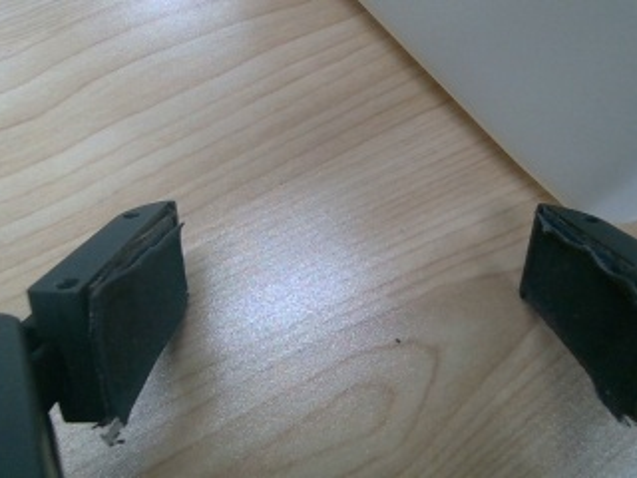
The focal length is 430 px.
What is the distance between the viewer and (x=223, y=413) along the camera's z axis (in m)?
0.09

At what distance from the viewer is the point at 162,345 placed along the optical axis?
8.3 centimetres

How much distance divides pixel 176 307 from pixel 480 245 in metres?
0.07

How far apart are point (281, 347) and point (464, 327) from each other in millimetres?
42

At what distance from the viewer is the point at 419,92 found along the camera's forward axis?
0.13 metres

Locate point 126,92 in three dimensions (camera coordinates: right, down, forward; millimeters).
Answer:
(-55, -42, 124)

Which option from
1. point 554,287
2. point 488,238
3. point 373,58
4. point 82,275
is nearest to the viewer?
point 82,275

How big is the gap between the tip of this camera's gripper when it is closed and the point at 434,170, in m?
0.03

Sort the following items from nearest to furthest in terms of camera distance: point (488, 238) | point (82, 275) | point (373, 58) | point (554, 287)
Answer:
point (82, 275) → point (554, 287) → point (488, 238) → point (373, 58)

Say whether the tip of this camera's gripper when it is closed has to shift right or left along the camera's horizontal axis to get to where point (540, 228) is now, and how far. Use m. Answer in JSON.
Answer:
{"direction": "right", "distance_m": 0.038}

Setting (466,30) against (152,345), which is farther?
(466,30)

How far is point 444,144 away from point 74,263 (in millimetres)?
94

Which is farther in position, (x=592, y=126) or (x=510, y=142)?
(x=510, y=142)

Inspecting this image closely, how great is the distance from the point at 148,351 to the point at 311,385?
1.36 inches

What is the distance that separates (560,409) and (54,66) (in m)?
0.16

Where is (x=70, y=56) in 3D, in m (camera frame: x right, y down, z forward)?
(-0.074, -0.054, 0.129)

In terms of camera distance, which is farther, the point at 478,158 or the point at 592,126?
the point at 478,158

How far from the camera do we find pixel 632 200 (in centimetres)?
9.3

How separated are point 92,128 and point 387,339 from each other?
0.316 feet

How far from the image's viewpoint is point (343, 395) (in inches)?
3.62

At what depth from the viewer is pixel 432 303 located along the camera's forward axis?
0.10 metres

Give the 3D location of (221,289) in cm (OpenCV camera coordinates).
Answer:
(-2.2, 1.2, 10.1)

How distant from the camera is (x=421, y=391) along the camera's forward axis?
9.2 cm

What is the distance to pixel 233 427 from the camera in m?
0.09

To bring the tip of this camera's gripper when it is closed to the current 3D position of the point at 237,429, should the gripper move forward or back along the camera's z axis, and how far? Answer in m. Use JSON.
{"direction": "back", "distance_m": 0.019}

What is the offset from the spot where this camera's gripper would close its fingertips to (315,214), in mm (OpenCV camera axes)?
(-7, -2, 2)

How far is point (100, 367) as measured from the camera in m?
0.06
